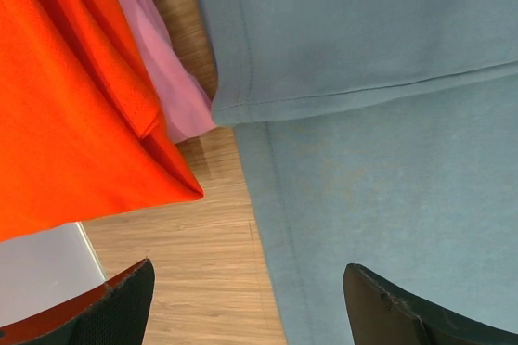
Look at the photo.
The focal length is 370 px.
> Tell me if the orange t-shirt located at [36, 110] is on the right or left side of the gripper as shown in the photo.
left
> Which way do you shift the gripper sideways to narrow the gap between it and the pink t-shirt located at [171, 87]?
left
